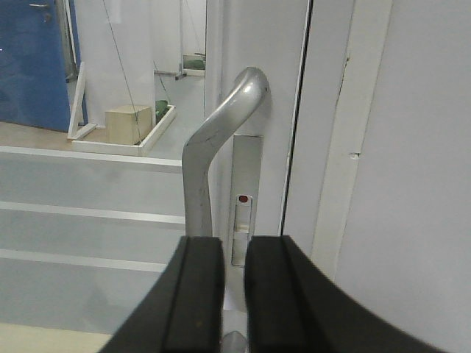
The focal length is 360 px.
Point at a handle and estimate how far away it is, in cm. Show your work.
Position in the image: (243, 101)
Edges: (185, 224), (244, 69)
Size in the image = √((244 - 185)² + (224 - 69)²) = 166 px
Real size ≈ 14.4 cm
Distance from the camera = focal length · real size / size in the image = 360 · 14.4 / 166 = 31.2 cm
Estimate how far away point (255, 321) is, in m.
0.076
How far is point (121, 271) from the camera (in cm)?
41.3
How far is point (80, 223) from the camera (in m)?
0.391
